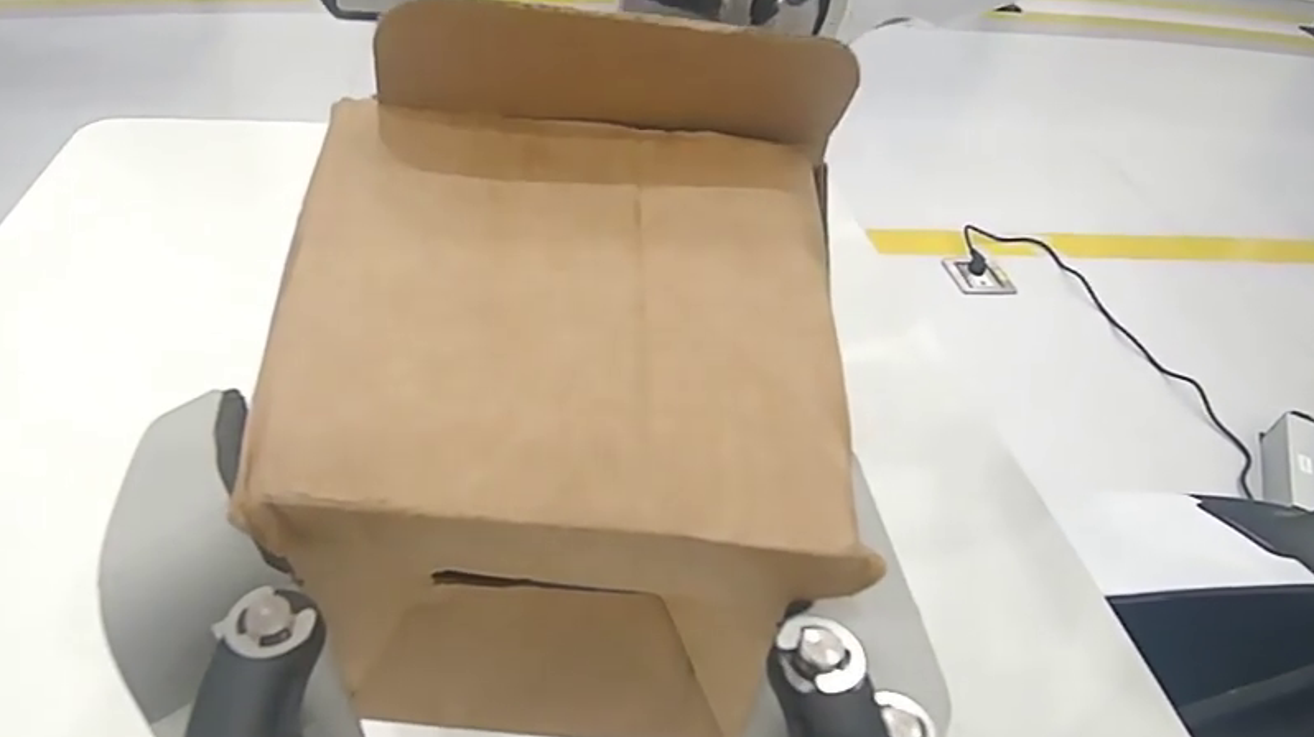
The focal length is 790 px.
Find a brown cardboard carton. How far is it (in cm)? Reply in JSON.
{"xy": [560, 354], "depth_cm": 10.4}
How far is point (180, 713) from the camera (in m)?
0.09
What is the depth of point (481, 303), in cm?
10.7
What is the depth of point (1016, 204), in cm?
187.9
